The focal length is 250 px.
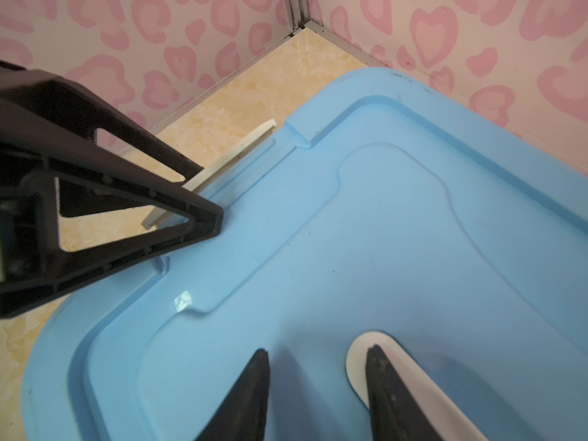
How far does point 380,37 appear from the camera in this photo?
0.396 metres

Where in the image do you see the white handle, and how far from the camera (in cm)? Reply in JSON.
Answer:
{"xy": [358, 355], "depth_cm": 9.5}

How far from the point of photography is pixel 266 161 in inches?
5.58

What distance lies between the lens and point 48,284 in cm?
9.7

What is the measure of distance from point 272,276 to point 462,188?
0.098 metres

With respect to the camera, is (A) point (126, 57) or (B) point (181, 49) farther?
(B) point (181, 49)

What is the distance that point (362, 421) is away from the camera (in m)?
0.087

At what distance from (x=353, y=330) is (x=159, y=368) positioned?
84 mm

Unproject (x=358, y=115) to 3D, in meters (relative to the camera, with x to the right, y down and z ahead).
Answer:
(0.038, -0.056, 0.138)

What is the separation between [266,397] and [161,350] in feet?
0.173

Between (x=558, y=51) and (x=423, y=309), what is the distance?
1.069 ft

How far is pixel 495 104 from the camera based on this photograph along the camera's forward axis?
31.0cm

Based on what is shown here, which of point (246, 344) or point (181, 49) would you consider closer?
point (246, 344)

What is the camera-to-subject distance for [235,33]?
485mm

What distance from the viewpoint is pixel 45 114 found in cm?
12.3

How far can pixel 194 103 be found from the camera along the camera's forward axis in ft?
1.686

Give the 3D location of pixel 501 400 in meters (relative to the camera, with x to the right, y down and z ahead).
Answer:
(0.073, 0.059, 0.080)

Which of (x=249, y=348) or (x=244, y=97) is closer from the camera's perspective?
(x=249, y=348)
